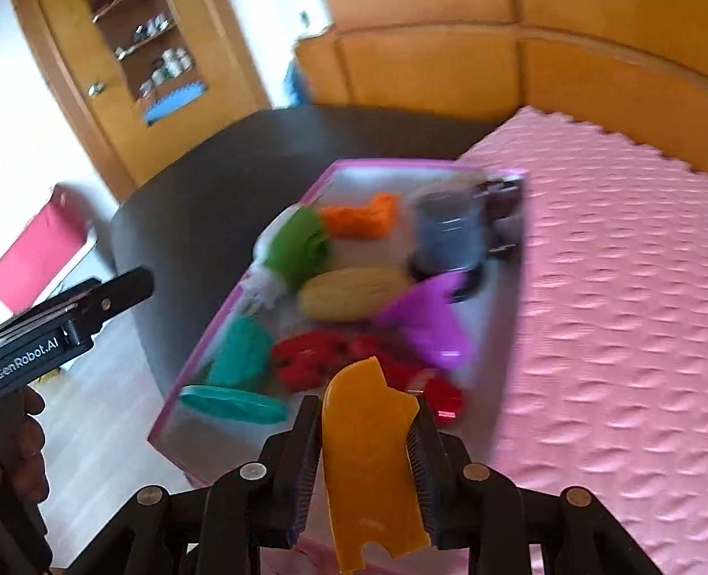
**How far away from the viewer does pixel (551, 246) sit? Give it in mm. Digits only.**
237

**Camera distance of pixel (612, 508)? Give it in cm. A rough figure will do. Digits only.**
11

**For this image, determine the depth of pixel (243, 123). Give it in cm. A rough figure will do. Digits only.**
83

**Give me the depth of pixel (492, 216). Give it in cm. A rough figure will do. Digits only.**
22

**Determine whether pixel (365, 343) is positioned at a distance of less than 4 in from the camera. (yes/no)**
No

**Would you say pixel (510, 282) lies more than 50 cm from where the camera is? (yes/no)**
No

